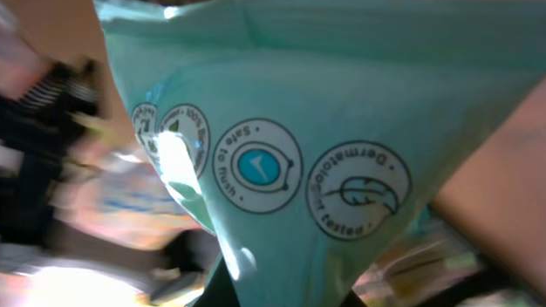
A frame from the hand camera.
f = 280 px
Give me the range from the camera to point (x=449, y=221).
35.1cm
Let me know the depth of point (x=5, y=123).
25.2cm
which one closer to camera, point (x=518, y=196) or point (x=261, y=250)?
point (x=261, y=250)
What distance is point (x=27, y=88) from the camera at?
25.7cm
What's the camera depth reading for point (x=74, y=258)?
38.5cm
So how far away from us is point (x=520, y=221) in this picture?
24.3cm
